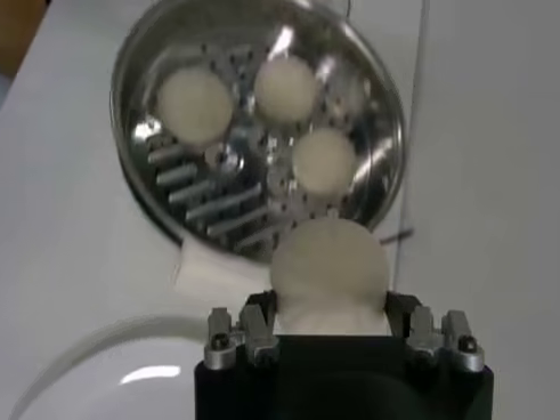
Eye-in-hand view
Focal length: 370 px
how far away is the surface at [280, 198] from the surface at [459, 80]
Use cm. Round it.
54 cm.
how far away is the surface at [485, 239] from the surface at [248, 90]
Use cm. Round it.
52 cm.
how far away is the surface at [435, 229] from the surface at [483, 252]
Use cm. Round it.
11 cm.
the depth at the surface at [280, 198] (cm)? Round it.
43 cm.
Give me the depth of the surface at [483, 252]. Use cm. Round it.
66 cm.
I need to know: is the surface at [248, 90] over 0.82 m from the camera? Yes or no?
No.
